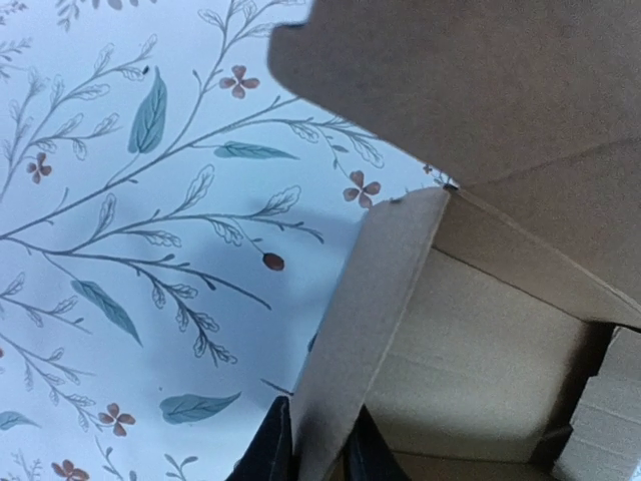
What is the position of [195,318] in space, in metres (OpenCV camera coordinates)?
(-0.043, 0.029, 0.114)

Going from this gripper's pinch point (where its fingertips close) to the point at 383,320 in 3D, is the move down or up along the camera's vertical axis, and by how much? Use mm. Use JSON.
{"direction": "up", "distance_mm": 33}

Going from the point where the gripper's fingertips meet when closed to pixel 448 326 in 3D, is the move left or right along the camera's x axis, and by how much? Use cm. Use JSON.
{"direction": "right", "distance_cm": 5.4}

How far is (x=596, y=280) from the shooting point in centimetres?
9.9

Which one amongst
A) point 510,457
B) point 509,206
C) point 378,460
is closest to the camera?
point 378,460

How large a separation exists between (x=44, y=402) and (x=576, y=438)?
255mm

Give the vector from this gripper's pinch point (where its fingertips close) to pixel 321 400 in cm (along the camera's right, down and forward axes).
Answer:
(0.1, -0.6, -0.4)

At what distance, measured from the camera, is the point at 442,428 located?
129 mm

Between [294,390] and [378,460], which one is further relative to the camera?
[294,390]

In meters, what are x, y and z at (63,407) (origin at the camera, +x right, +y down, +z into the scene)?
(-0.104, 0.070, 0.101)

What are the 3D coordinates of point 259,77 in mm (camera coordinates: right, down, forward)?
(-22, -60, 120)

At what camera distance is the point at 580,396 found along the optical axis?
14.4cm

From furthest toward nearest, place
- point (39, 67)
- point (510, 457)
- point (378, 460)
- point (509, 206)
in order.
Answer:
1. point (510, 457)
2. point (39, 67)
3. point (509, 206)
4. point (378, 460)

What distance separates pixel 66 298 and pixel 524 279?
0.18 meters

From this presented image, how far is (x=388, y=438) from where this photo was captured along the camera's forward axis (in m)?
0.12

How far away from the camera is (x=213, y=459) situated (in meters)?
0.11

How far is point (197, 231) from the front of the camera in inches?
4.53

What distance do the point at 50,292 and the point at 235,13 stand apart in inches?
5.27

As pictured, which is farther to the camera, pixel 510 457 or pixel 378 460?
pixel 510 457

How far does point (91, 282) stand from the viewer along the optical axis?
106 mm

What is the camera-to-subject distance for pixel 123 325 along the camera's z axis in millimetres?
108

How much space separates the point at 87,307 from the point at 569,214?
0.16m

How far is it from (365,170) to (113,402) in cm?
13.4

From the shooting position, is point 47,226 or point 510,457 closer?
point 47,226

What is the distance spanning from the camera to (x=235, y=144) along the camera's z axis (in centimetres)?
11.8

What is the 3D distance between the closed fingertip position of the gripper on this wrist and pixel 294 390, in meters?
0.03

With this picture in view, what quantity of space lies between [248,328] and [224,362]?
1.6 cm
